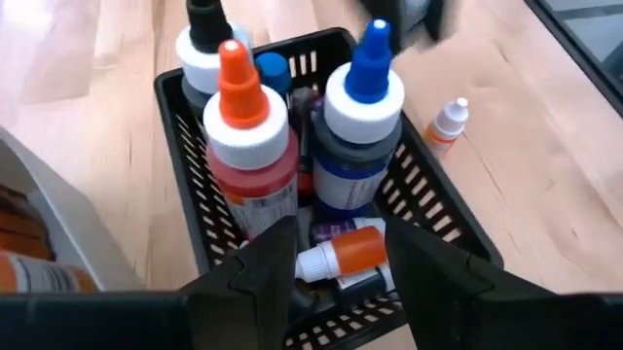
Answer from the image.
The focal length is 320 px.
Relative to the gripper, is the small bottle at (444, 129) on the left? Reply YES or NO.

NO

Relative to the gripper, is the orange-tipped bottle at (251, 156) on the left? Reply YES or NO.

YES

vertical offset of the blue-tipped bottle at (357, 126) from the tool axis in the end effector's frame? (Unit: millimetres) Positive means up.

35

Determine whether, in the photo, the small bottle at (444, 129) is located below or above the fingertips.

above

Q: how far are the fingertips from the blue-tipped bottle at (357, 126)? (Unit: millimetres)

37

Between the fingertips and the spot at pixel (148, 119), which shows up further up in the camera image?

the spot at pixel (148, 119)

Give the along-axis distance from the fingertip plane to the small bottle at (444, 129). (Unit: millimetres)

86

